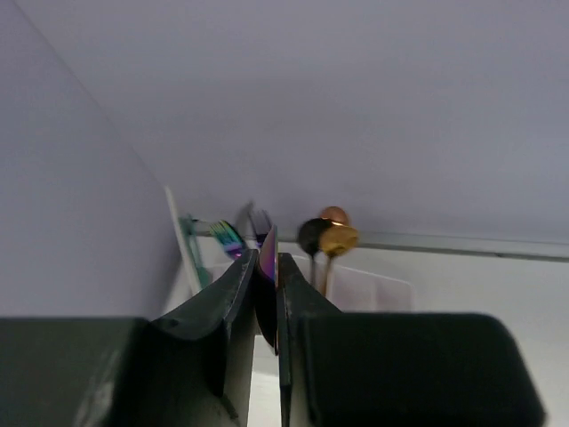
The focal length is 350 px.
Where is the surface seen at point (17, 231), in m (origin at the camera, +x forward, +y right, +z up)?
(0.343, -0.263, -0.013)

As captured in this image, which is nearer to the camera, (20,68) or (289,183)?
(20,68)

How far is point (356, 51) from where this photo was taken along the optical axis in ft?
1.01

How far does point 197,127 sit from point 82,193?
161 millimetres

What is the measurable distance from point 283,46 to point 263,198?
0.26 m

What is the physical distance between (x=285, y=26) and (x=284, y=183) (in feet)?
0.75

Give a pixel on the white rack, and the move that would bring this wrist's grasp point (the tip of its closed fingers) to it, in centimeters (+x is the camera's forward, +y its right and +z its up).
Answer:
(378, 289), offset (28.2, 12.6, -7.1)

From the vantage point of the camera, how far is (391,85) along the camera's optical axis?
33.3 centimetres

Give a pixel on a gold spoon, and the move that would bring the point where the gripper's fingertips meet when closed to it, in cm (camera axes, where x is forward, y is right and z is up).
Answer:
(340, 238), offset (21.8, 6.9, -0.4)

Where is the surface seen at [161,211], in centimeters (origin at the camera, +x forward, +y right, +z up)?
(57.9, -20.0, 1.3)

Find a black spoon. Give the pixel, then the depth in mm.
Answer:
(312, 235), 371 mm

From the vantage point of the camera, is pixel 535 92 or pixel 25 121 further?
pixel 25 121

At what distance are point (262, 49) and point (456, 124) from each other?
210 mm

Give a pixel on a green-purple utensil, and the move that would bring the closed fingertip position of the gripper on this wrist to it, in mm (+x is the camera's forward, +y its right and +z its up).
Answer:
(228, 237), offset (246, -54, -5)

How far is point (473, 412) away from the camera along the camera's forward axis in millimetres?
29

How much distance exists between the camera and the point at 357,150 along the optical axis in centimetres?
41.5

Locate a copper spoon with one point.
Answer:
[334,214]

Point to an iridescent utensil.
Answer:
(267, 242)

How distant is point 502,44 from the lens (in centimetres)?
28.1

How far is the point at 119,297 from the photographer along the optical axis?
0.49 m

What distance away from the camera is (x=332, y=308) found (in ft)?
0.28

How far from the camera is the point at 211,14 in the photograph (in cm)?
30.6

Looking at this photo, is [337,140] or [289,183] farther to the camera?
[289,183]
